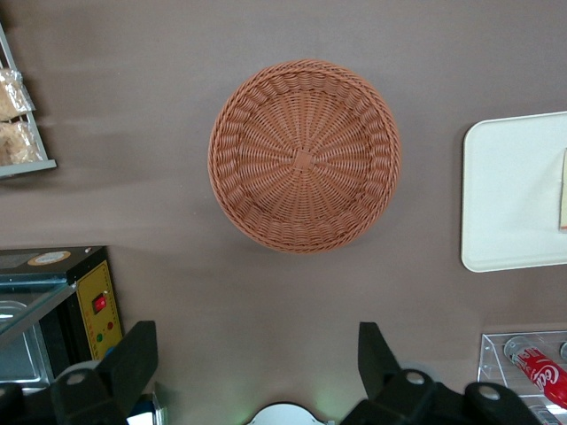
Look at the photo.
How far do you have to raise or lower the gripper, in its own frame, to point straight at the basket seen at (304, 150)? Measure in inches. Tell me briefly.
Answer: 3.7 in up.
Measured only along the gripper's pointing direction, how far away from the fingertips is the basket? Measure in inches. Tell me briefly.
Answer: 16.3 in forward.
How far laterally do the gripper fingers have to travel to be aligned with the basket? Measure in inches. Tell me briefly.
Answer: 1.7 in to the right, approximately.
